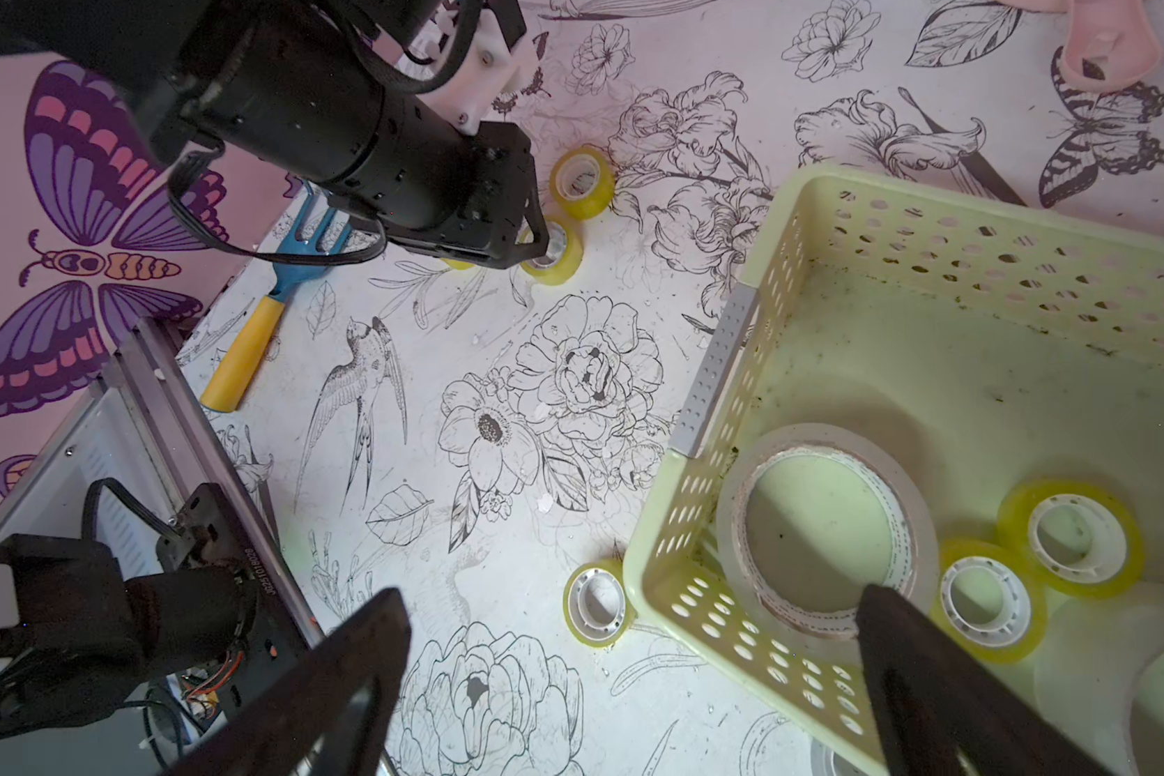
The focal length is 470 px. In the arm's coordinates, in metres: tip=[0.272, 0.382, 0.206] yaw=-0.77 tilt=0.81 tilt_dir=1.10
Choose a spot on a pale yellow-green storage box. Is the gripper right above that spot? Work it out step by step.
Pale yellow-green storage box: at (708, 591)
Where the gripper would land: (725, 554)
Error right in the image: about -0.012 m
Error up in the image: about -0.018 m
Image right, in the arm's axes = (cos(yaw), sin(yaw)) = (cos(-0.77), sin(-0.77)) = (0.718, -0.696)
Image up, in the arm's axes = (-sin(yaw), cos(yaw)) = (0.696, 0.718)
Move = error right * image right + error up * image up = -0.012 * (0.718, -0.696) + (-0.018) * (0.696, 0.718) = (-0.021, -0.005) m
New position = tip + move = (0.272, 0.382) + (-0.021, -0.005) = (0.251, 0.377) m
Distance to move = sqrt((-0.021)^2 + (-0.005)^2) = 0.022 m
Lined up (within 0.02 m)? 0.022 >= 0.02, so no
